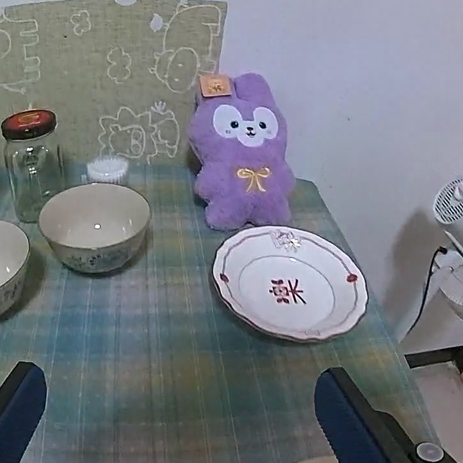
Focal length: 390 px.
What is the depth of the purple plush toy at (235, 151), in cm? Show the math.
Actual span ≈ 12.0 cm
Opposite edges: (197, 156), (286, 146)
Span in pixels = √((286 − 197)² + (156 − 146)²) = 90 px
Distance = focal length × actual span / span in pixels = 390 × 12.0 / 90 = 52.0 cm
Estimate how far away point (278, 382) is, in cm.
34.7
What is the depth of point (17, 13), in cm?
43.6
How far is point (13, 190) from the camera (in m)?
0.474
